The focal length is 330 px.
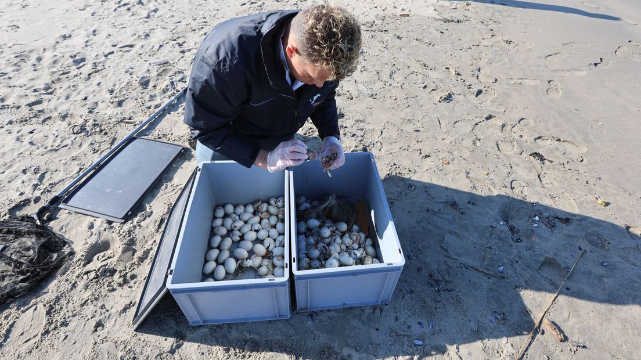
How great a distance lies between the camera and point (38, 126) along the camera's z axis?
356cm

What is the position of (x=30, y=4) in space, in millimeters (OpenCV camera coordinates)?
(-4932, -2977, 5695)

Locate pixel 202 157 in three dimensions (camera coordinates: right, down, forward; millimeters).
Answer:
(-906, -172, 2580)

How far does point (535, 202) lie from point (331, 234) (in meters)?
1.98

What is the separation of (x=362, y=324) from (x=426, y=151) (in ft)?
6.48

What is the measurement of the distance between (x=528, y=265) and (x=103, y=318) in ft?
10.2

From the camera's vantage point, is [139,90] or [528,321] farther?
[139,90]

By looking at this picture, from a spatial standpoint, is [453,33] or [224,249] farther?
[453,33]

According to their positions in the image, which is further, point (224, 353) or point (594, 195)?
point (594, 195)

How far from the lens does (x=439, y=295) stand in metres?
2.41

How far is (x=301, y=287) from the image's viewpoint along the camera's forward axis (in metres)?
2.02

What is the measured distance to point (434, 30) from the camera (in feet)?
18.2

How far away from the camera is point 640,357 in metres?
2.18

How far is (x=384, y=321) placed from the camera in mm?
2271

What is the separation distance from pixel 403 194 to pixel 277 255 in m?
1.33

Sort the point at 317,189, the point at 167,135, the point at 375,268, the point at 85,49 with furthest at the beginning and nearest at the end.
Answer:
the point at 85,49 → the point at 167,135 → the point at 317,189 → the point at 375,268

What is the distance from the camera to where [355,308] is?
2.34 meters

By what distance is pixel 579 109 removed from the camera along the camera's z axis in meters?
4.18

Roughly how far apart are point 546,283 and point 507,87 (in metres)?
2.92

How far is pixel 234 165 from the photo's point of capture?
2494 mm

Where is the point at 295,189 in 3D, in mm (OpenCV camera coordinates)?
(-216, 77, 2859)

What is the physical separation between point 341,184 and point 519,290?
155cm

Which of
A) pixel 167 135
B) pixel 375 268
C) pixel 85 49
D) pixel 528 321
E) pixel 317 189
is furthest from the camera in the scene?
pixel 85 49
